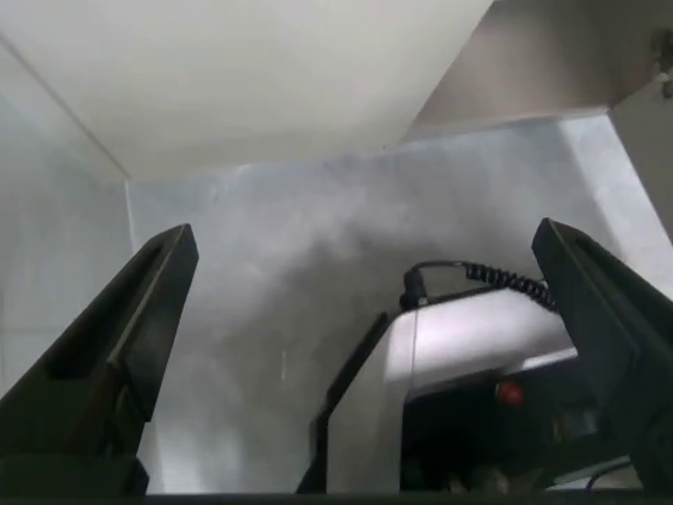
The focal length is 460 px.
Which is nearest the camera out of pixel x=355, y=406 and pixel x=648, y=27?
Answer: Pixel x=355, y=406.
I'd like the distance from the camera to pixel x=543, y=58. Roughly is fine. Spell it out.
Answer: Twenty-eight inches.
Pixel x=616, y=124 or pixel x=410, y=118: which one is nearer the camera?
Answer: Pixel x=410, y=118.
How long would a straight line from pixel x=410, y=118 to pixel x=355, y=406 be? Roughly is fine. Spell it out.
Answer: Fourteen inches.
